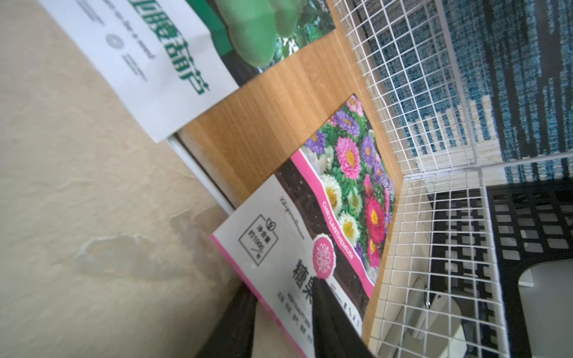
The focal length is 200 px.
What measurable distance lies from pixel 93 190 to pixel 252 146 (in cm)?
6.2

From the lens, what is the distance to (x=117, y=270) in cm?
7.0

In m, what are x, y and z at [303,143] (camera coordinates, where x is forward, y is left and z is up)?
(0.128, -0.013, 0.020)

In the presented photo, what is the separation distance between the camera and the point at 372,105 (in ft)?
0.711

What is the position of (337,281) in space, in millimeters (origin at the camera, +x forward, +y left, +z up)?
(129, -35, -62)

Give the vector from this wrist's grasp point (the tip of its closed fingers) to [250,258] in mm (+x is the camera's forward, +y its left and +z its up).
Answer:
(-3, 16, 16)

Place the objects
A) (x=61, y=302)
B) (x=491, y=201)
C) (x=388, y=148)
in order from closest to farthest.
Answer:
1. (x=61, y=302)
2. (x=388, y=148)
3. (x=491, y=201)

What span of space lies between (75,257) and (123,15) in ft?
0.247

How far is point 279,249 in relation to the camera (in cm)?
10.2

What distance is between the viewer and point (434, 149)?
36.3 cm

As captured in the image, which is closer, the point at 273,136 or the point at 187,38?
the point at 187,38

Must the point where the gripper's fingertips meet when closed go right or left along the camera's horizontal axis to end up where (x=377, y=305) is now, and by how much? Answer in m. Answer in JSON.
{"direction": "right", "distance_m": 0.077}

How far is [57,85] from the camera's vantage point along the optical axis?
0.066m

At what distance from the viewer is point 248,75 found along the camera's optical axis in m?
0.103

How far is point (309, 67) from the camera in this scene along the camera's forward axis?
145 millimetres

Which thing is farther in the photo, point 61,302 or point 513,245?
point 513,245

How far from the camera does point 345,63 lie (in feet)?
0.609

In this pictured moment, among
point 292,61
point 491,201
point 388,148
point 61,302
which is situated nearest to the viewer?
point 61,302

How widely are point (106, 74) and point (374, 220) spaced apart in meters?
0.189

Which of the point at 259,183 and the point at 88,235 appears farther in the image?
the point at 259,183

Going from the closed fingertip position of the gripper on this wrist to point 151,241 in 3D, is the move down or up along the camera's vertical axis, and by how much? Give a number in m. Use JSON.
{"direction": "up", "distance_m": 0.028}

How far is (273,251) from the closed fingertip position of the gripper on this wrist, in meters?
0.018

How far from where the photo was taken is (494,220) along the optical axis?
0.309m

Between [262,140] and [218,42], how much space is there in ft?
0.150

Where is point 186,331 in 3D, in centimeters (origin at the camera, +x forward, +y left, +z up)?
(8.1, 3.9, -5.8)

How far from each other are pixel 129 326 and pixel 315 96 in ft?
0.485

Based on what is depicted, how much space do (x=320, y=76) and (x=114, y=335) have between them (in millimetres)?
170
